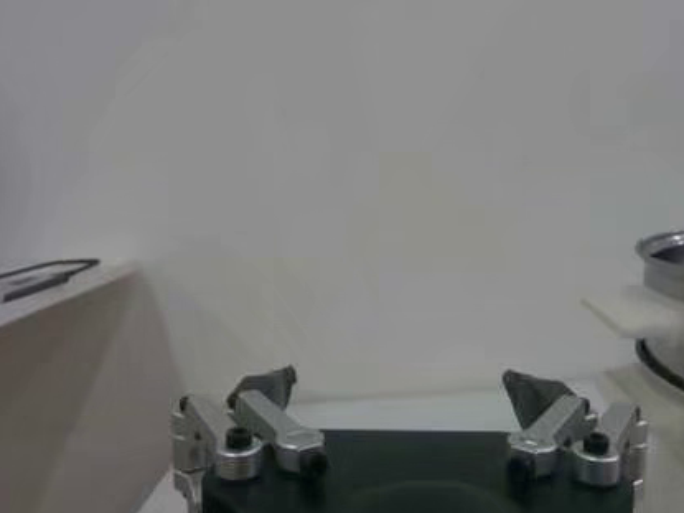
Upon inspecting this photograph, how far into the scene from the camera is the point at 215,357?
0.73 m

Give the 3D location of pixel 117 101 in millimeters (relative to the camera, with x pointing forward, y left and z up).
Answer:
(697, 280, 195)

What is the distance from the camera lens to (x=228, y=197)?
696mm

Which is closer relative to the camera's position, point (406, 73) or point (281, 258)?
point (406, 73)

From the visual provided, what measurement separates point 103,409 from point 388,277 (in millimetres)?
427

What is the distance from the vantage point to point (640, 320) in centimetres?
30.3

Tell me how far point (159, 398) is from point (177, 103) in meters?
0.39

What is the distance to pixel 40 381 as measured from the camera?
76.1 cm

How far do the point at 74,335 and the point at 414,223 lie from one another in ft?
1.55

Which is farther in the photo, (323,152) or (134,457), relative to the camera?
(134,457)

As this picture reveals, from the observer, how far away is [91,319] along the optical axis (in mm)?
740

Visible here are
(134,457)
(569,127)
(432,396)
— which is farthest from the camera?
(134,457)

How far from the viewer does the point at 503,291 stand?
67.2 cm

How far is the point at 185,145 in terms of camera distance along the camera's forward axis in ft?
2.28

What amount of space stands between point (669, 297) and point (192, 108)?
0.57m

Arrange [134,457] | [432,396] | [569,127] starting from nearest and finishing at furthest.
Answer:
[569,127]
[432,396]
[134,457]

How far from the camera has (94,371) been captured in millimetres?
751

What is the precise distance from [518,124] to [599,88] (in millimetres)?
105

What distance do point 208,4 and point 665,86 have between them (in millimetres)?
561

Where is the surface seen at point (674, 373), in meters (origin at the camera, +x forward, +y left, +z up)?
(0.327, -0.210, -0.074)

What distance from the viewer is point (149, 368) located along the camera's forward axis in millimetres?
742

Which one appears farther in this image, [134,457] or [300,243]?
[134,457]

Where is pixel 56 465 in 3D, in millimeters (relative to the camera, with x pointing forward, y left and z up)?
(777, 391, -288)
